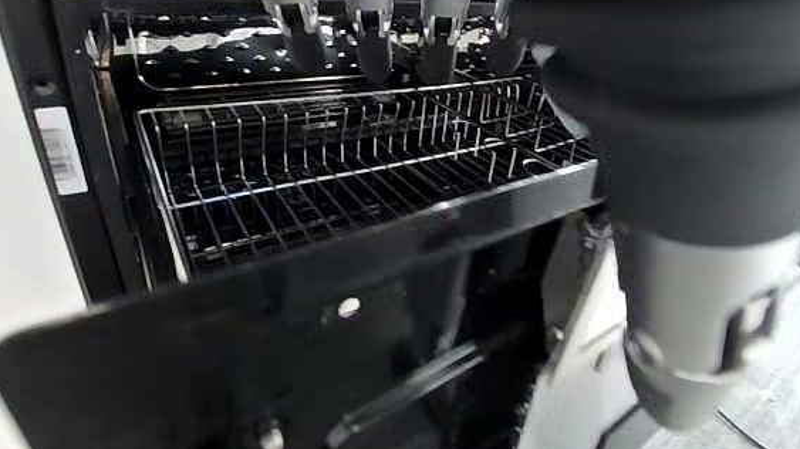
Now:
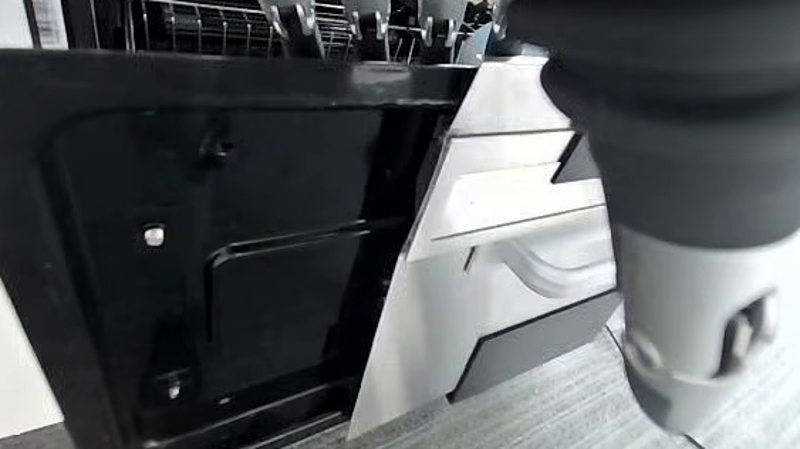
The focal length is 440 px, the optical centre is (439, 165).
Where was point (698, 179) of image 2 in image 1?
on the gripper
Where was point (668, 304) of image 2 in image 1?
on the gripper
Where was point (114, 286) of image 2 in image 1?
out of view
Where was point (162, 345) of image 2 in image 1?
out of view
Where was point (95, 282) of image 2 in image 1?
out of view
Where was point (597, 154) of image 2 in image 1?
on the gripper
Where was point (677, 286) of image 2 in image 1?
on the gripper
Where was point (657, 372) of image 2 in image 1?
on the gripper
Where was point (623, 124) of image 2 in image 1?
on the gripper
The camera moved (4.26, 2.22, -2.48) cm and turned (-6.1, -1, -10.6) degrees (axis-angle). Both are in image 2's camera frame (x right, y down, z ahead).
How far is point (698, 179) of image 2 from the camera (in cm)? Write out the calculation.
In image 1: it moves with the camera, so can't triangulate
Depth by eye ≈ 6.2 cm
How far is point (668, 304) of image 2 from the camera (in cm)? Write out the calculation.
In image 1: it moves with the camera, so can't triangulate
Depth by eye ≈ 7.8 cm
